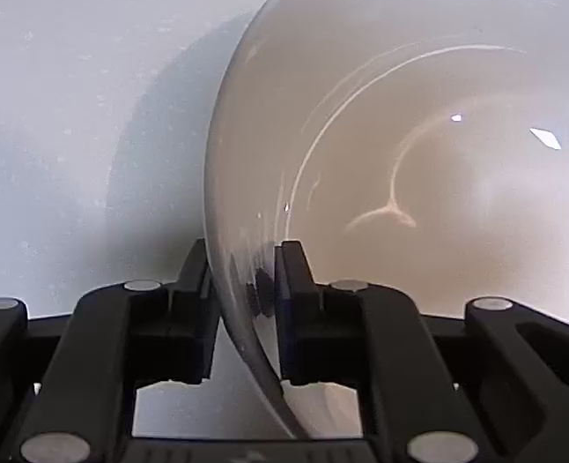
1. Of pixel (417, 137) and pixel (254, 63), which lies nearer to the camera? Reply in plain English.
Should be pixel (254, 63).
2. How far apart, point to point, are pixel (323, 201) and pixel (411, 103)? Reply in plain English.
Roughly 3.9 cm in a straight line.
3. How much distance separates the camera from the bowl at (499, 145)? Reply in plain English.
That's 19.7 cm.
